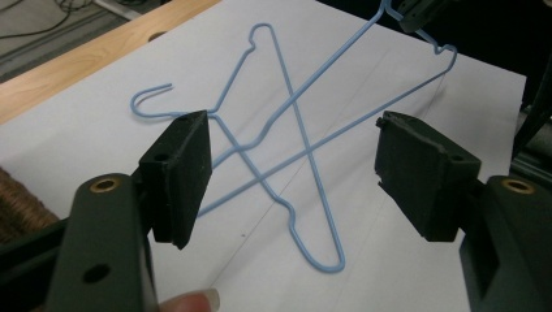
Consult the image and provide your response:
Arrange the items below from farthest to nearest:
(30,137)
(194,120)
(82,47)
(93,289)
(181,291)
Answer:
(82,47), (30,137), (181,291), (194,120), (93,289)

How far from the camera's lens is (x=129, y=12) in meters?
1.627

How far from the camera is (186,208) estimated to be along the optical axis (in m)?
0.086

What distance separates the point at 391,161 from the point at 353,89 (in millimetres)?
308

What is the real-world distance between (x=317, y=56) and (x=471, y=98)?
0.746ft

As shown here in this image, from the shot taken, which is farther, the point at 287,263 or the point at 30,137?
the point at 30,137

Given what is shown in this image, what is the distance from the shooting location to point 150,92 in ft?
1.172

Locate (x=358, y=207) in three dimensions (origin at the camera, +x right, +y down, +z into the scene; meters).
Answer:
(0.083, 0.052, 0.284)

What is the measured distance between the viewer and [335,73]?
407 mm

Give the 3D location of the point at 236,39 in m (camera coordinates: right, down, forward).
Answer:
(-0.062, -0.182, 0.440)

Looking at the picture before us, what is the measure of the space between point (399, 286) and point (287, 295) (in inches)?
3.84

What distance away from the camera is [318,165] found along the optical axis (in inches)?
12.23

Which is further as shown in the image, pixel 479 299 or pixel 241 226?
pixel 241 226

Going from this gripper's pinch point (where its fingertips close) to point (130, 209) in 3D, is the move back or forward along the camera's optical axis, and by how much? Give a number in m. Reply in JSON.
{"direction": "back", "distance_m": 0.043}

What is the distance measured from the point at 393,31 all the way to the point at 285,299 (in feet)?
1.512

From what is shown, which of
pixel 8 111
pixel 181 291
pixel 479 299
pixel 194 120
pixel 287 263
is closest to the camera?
pixel 479 299

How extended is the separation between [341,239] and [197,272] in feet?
0.432

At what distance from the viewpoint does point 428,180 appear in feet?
0.275

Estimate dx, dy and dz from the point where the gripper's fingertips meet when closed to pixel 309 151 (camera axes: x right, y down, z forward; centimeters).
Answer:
(3.3, -0.1, 21.3)

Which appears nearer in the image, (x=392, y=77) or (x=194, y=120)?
(x=194, y=120)

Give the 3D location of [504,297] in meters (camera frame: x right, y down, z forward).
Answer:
(0.046, 0.028, 0.056)

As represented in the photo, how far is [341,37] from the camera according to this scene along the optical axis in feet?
1.522

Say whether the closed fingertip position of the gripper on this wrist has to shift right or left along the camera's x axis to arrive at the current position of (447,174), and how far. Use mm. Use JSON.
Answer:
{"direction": "right", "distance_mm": 42}

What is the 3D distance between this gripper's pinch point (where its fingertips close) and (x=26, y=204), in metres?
0.145

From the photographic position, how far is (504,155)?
337 mm

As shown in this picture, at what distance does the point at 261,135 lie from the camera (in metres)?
0.329

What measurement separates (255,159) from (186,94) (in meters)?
0.134
